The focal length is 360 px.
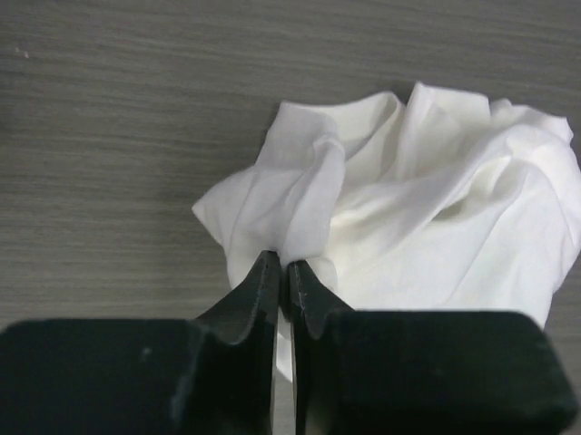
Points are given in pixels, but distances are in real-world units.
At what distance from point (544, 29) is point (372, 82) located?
17.4cm

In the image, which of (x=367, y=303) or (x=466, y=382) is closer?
(x=466, y=382)

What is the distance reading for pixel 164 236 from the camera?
24.5cm

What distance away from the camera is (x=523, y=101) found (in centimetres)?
30.4

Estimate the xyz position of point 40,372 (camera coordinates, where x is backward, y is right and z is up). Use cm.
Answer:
(-3.1, -2.2, -1.4)

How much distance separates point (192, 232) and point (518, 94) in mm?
294

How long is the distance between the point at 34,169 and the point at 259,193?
0.541ft

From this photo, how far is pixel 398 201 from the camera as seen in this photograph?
20.5 centimetres

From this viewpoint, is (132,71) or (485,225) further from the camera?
(132,71)

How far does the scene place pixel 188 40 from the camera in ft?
0.826

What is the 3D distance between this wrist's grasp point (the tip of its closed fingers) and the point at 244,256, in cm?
2.3

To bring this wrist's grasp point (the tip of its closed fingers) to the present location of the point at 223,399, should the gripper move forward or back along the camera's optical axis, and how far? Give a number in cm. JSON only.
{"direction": "back", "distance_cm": 10.4}

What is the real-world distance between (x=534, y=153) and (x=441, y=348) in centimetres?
25.2

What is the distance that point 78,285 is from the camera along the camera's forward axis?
0.769 feet

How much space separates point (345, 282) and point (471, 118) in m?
0.164

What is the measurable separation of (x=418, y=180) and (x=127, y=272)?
0.649 feet

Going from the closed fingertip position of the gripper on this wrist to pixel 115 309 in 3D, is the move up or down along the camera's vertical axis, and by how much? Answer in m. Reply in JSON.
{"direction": "down", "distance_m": 0.042}

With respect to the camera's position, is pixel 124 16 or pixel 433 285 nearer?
pixel 433 285

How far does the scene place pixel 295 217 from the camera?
0.145m

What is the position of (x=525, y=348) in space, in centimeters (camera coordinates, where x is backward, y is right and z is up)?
(-3.3, 2.2, -1.2)

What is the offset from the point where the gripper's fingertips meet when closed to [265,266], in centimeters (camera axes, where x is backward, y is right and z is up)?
(2.5, -0.6, 0.2)

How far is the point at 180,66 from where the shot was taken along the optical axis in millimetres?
250

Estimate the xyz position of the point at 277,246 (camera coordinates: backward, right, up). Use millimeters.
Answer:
(-143, -6, -11)

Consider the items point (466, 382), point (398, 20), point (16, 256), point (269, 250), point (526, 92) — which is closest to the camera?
point (466, 382)

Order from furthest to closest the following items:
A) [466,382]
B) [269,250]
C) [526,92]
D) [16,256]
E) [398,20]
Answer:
[526,92] > [398,20] > [16,256] > [269,250] > [466,382]

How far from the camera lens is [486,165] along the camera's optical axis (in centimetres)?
22.3

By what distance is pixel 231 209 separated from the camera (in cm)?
18.8
